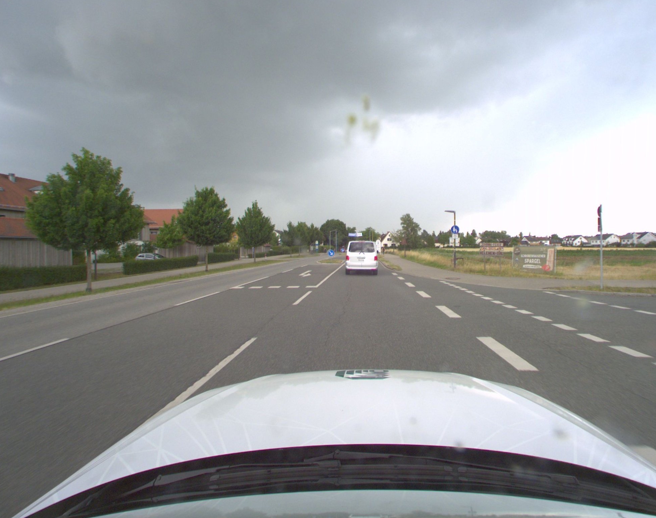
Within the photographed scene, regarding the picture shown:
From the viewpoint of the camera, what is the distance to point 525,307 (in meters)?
7.98

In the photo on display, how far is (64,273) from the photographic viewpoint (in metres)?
22.4

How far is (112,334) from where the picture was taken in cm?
643

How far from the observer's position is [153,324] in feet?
23.9

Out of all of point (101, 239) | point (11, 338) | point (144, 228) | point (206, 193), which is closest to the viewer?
point (11, 338)

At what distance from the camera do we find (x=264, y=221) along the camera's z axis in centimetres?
4040

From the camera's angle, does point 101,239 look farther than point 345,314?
Yes

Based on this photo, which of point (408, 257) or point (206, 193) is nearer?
point (206, 193)

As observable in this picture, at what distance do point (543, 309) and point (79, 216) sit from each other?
60.3ft

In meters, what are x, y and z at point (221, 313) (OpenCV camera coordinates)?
(-2.49, 1.28, 8.11)

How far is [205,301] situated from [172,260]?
2668 cm

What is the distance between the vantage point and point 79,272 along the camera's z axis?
77.1 feet

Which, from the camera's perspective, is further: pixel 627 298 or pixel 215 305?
pixel 627 298

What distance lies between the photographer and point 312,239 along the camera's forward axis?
75621 mm

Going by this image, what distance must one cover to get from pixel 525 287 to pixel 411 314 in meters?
8.21

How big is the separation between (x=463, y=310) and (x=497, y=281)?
8.58 m

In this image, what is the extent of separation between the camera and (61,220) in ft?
51.0

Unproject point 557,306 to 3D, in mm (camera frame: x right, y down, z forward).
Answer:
(6039, 1233, 8064)

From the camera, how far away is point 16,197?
37.0 m

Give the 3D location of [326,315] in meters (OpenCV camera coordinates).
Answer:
(0.02, 1.26, 7.56)

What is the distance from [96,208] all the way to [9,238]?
8.07 meters

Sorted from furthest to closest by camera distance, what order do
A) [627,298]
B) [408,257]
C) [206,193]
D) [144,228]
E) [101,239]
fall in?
[408,257], [206,193], [144,228], [101,239], [627,298]

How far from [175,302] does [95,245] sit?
9.86 m
